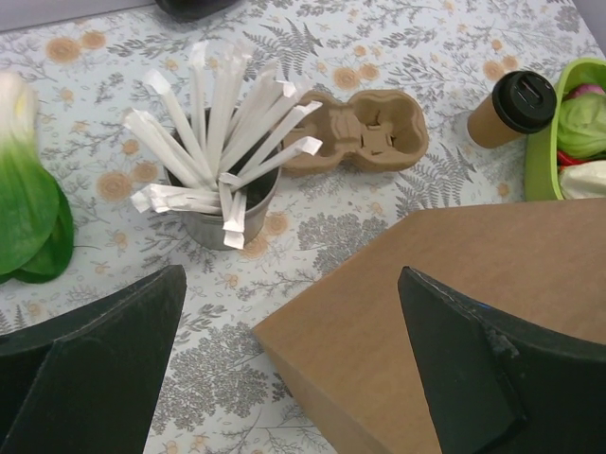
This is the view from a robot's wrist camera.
* **nearer of the green tray at (543, 135) and the point at (57, 382):** point at (57, 382)
* **the takeout coffee at (511, 106) z distance from camera (centimetres):** 47.1
* **3D dist the green tray at (543, 135) to the takeout coffee at (511, 106) (centimetres):** 9.2
* **depth reading for the point at (31, 288) (centimetres):** 41.2
* **larger camera distance the point at (425, 176) or the point at (527, 328):** point at (425, 176)
* **camera-to-point at (112, 387) distance (centimetres):** 9.2
